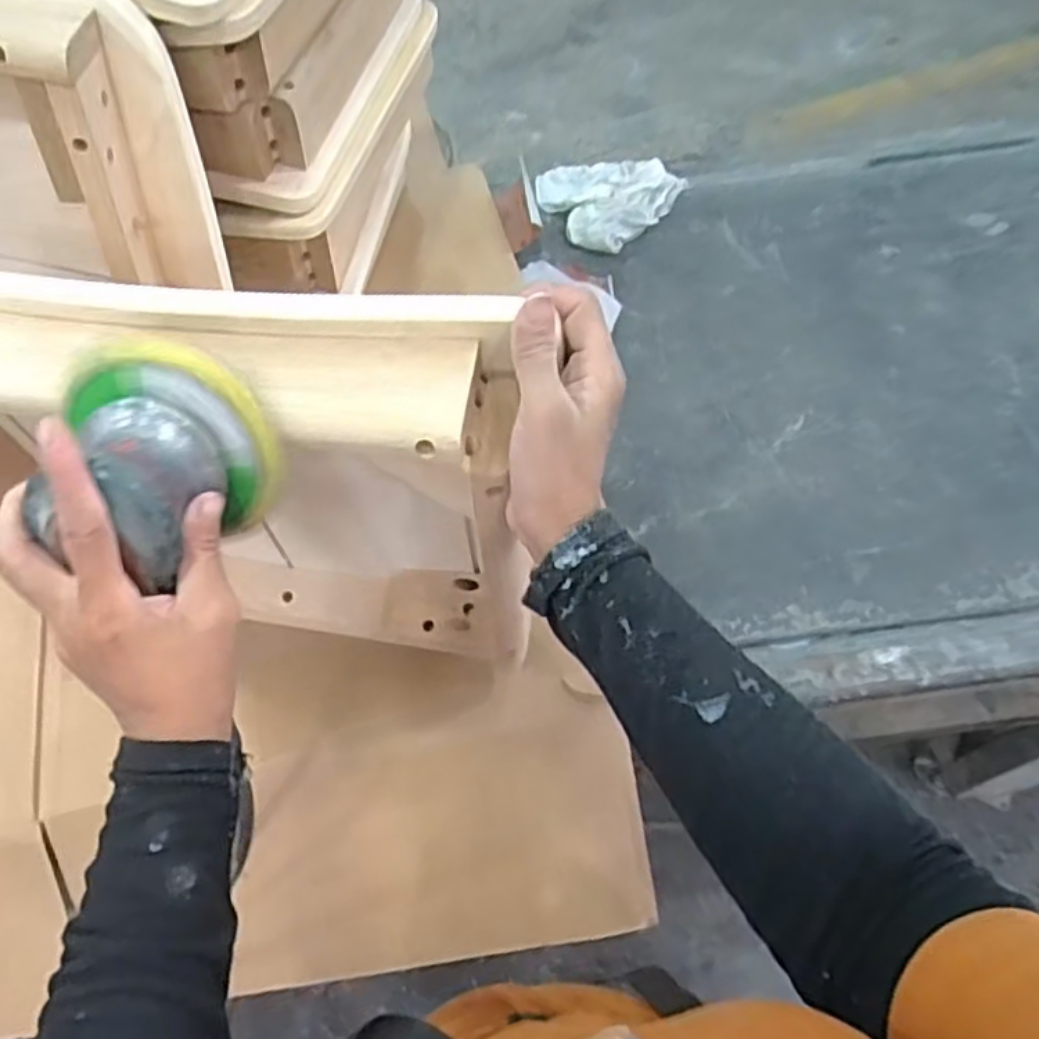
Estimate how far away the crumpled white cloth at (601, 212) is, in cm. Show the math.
Endpoints: (535, 196), (687, 185)
Physical size ≈ 19.1 cm
Size in pixels = √((687 - 535)² + (196 - 185)²) = 152 px
Focal length ≈ 810 px
Distance from the camera = focal length · physical size / size in pixels = 810 · 19.1 / 152 = 101.8 cm
